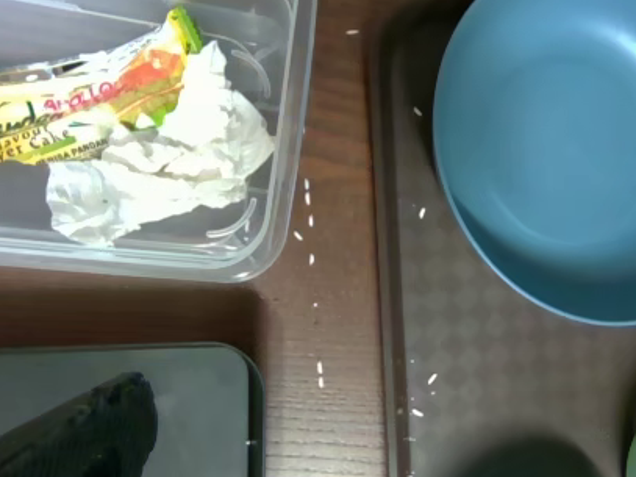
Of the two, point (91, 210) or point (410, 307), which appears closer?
point (91, 210)

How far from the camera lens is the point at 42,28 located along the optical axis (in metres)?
0.28

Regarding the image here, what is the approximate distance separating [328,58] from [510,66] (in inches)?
4.24

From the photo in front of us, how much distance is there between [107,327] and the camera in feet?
0.91

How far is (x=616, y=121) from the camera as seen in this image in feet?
0.96

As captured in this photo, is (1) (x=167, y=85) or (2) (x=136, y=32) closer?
(1) (x=167, y=85)

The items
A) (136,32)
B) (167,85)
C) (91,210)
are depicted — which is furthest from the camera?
(136,32)

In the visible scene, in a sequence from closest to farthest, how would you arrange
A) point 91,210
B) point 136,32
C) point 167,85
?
point 91,210, point 167,85, point 136,32

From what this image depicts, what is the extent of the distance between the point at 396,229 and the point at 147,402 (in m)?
0.20

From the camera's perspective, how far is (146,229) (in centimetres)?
27.5

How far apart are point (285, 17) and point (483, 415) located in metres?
0.25

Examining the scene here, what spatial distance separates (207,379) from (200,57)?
0.16 metres

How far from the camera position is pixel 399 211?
28.6cm

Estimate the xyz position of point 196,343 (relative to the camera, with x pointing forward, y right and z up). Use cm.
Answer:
(27.9, -6.2, -5.4)

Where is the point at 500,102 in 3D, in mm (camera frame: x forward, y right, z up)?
(288, 109, 81)

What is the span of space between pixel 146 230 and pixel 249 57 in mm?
107

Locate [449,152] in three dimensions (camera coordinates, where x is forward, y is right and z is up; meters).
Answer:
(0.273, 0.073, 0.048)

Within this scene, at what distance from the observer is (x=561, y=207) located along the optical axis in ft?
0.95

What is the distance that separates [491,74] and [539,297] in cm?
13.3

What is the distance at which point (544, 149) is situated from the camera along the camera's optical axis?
0.29 m

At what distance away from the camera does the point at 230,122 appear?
0.25 metres

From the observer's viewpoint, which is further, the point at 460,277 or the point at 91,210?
the point at 460,277

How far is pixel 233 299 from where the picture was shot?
281 mm
